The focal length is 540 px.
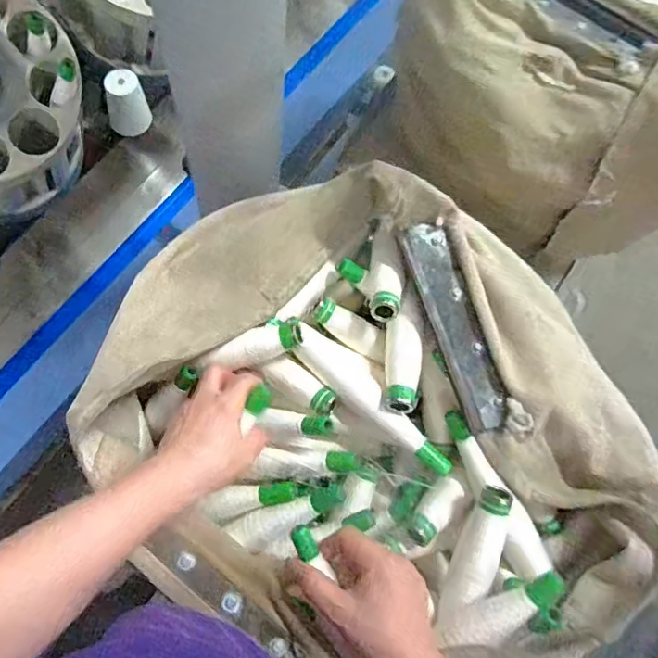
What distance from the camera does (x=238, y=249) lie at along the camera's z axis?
0.535 m

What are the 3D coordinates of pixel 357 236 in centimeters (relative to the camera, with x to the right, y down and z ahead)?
(2.4, -9.8, 57.3)

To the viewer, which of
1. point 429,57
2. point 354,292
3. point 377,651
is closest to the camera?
point 377,651

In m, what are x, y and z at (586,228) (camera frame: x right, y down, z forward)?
(0.309, -0.127, 0.727)

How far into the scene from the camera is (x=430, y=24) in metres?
0.638

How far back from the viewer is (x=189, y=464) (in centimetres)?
40.9

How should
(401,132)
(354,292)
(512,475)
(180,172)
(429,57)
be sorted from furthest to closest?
(180,172) → (401,132) → (429,57) → (354,292) → (512,475)

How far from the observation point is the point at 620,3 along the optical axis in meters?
0.600

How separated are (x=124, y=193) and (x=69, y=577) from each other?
3.095 feet

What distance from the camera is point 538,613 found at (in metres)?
0.449

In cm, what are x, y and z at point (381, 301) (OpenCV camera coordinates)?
(4.3, -2.6, 50.2)

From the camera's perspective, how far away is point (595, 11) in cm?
60.8

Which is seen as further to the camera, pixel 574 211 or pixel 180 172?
pixel 180 172

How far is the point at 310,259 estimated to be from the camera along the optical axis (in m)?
0.543

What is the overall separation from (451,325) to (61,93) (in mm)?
492

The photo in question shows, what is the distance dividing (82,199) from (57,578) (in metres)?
0.910

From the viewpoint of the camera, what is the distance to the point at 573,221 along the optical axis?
28.29 inches

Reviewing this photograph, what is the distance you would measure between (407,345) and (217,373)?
0.176 m

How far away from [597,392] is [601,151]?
0.935ft

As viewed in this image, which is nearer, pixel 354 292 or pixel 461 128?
pixel 354 292

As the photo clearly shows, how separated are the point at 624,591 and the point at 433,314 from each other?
255 mm

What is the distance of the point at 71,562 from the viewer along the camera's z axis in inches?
12.83

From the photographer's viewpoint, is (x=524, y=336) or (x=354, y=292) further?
(x=354, y=292)
